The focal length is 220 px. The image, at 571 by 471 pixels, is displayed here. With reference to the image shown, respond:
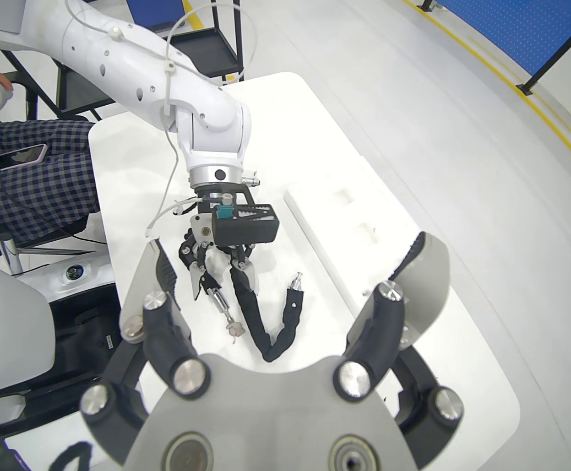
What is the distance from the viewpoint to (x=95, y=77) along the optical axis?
229 millimetres

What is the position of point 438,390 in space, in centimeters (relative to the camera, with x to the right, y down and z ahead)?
(4.8, 4.9, 6.8)

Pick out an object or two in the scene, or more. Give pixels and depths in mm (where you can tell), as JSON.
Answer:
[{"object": "key", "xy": [233, 327], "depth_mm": 385}, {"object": "chain", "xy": [250, 315]}]

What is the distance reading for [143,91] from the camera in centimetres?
23.6

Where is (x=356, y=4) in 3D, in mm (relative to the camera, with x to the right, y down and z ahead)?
(693, -2231, 1897)

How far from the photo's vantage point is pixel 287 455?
46 millimetres

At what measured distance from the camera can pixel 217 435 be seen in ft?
0.161

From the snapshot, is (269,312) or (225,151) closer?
(225,151)

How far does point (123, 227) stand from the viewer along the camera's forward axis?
16.71 inches

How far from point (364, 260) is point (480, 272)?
44.33 inches

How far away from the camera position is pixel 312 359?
0.385m

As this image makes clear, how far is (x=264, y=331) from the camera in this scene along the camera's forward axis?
370mm

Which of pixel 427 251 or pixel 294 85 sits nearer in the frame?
pixel 427 251

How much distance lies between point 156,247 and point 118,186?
473 mm

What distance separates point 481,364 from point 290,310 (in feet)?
1.283

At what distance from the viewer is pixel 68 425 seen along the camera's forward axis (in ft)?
1.589

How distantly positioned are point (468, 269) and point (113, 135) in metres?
1.562

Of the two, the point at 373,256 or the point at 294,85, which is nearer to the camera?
the point at 373,256
